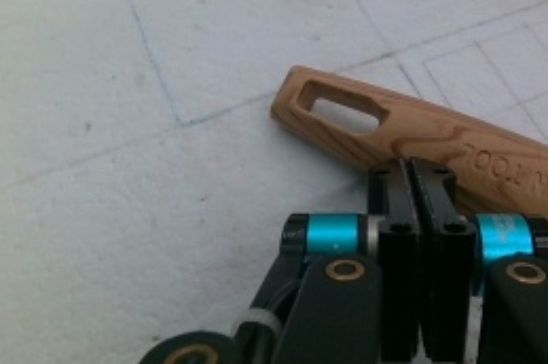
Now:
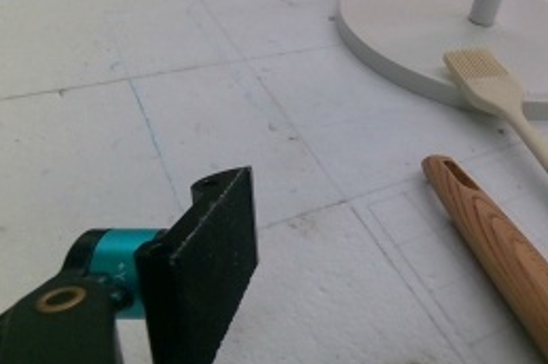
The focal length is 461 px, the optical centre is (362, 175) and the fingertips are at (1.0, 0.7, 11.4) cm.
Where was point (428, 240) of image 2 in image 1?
[511, 116]
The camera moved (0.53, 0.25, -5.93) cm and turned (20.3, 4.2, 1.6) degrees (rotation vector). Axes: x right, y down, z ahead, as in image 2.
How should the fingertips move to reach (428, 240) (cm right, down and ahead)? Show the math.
Match in image 1: (511, 116)
Lens distortion: small
Corrected for the turn = (511, 116) rotated by (-20.3, -4.2, -1.6) degrees = (477, 277)
Shift in x = 477 − 428 = 49 px
Pixels from centre = 477 − 362 = 115 px
Depth = (focal length × move right − pixels from centre × move ahead) ÷ shift = (461 × 0.53 − 115 × (-5.93)) ÷ 49 = (244.33 − (-681.95)) ÷ 49 = 926.28 ÷ 49 = 18.9 cm
Right of the camera = (x − centre x) × depth ÷ focal length = (428 − 362) × 18.9 ÷ 461 = 2.7 cm
Down from the camera = (y − centre y) × depth ÷ focal length = (240 − 175) × 18.9 ÷ 461 = 2.7 cm
Offset = (right, down, depth) − fingertips = (2.7, 2.7, 18.9) − (1.0, 0.7, 11.4) = (1.7, 2.0, 7.5) cm
Would the fingertips close on that exact spot? no
